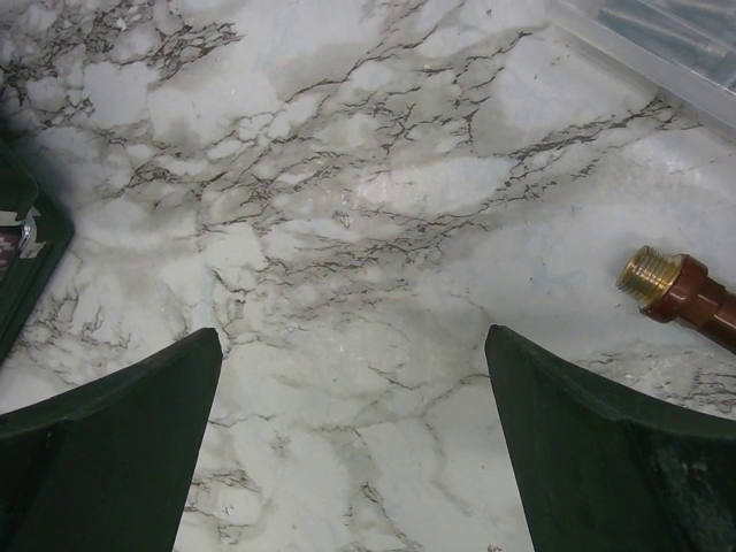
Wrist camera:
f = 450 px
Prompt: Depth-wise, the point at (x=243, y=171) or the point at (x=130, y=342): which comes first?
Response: The nearer one is the point at (x=243, y=171).

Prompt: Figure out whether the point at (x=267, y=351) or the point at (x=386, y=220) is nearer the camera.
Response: The point at (x=386, y=220) is closest.

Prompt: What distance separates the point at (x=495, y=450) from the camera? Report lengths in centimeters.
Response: It's roughly 22.1 centimetres from the lens.

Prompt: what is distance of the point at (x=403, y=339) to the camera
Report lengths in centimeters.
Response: The depth is 23.2 centimetres.

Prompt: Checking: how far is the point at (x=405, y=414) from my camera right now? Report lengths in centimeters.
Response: It's roughly 23.7 centimetres from the lens.

